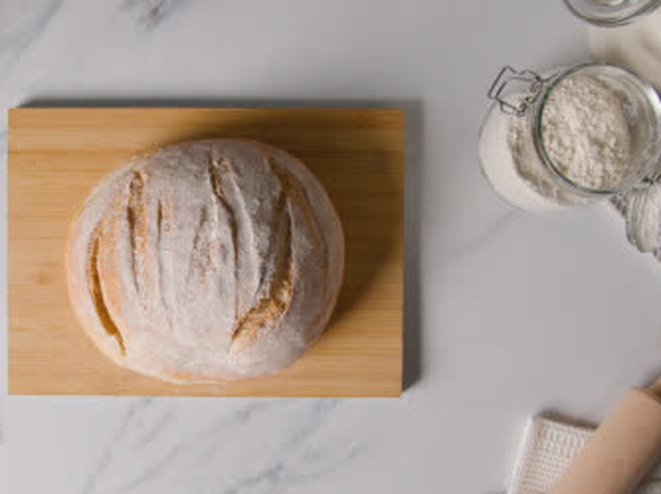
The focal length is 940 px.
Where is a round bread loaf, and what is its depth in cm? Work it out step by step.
Position in the image: (206, 261)
Edges: (70, 285), (341, 238)
Size in pixels = sqrt((341 - 70)^2 + (285 - 238)^2) = 275 px
Actual size: about 20.2 cm
Distance = focal length * actual size / size in pixels = 940 * 20.2 / 275 = 69.0 cm
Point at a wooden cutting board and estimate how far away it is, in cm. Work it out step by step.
Position in the image: (123, 133)
Edges: (8, 240), (400, 244)
Size in pixels = sqrt((400 - 8)^2 + (244 - 240)^2) = 392 px
Actual size: about 32.3 cm
Distance = focal length * actual size / size in pixels = 940 * 32.3 / 392 = 77.5 cm
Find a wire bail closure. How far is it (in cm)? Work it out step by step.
Position in the image: (507, 82)
Edges: (489, 97), (547, 80)
Size in pixels = sqrt((547 - 489)^2 + (97 - 80)^2) = 60 px
Actual size: about 5.0 cm
Distance = focal length * actual size / size in pixels = 940 * 5.0 / 60 = 78.3 cm
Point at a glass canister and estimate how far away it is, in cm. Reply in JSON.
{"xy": [535, 137], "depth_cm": 67.6}
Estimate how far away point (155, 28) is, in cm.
78.8
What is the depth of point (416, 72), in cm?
78.5
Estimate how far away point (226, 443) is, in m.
0.797
